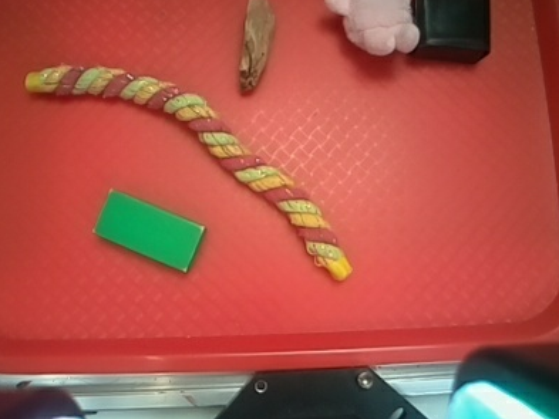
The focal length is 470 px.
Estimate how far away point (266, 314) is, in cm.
28.1
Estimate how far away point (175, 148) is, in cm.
29.0
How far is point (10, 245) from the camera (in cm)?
28.5
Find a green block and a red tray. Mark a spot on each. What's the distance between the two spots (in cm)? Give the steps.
Green block: pixel (148, 232), depth ≈ 27.1 cm
Red tray: pixel (272, 337), depth ≈ 27.8 cm
Difference in the image plane ≈ 9.5 cm
Depth difference = 27.8 − 27.1 = 0.7 cm
Distance = √(difference in the image plane² + depth difference²) = √(9.5² + 0.7²) = 9.5 cm
